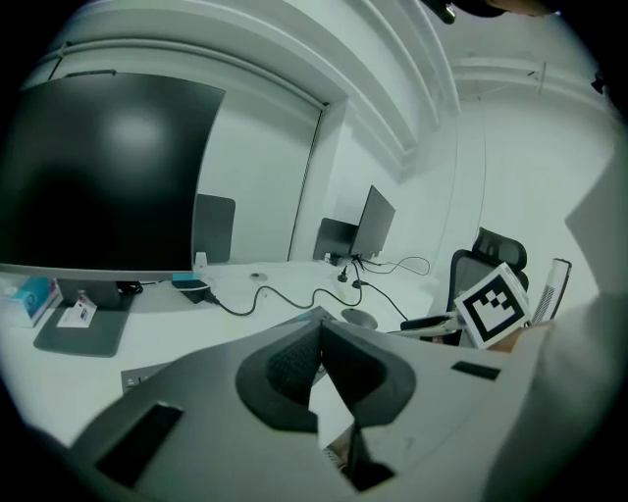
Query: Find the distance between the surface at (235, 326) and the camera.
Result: Its depth is about 27.0 cm.
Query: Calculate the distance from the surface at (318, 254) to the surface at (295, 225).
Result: Looks like 28.6 cm.
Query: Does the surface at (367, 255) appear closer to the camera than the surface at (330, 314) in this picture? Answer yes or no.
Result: No.
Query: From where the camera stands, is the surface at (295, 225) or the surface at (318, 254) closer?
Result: The surface at (318, 254) is closer to the camera.
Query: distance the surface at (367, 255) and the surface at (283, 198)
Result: 71.7 cm or so.
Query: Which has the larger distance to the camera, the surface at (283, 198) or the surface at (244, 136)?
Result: The surface at (283, 198).
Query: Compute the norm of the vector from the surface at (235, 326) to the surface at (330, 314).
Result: Looks like 22.7 cm.
